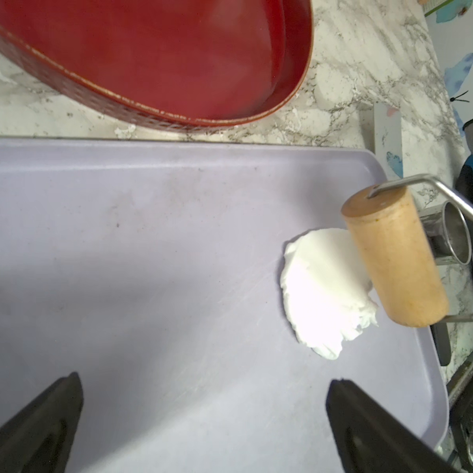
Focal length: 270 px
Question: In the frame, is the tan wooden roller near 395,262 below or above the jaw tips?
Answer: above

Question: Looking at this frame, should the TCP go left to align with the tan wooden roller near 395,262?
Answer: no

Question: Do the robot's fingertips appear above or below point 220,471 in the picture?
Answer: above

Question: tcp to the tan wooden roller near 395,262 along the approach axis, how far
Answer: 7.8 cm

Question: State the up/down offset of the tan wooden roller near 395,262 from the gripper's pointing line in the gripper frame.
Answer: 0.3 cm up

